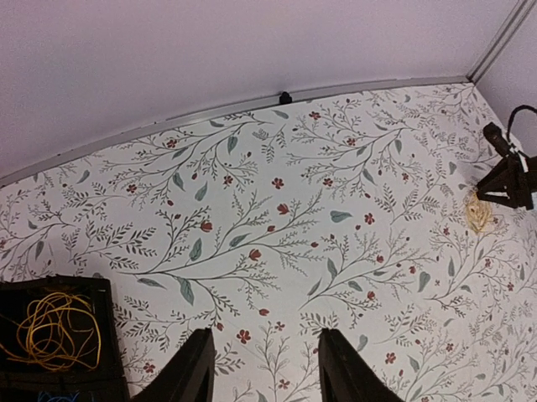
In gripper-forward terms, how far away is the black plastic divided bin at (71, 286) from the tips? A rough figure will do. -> approx. 14 centimetres
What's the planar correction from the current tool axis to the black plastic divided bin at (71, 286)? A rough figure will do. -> left 23 centimetres, down 13 centimetres
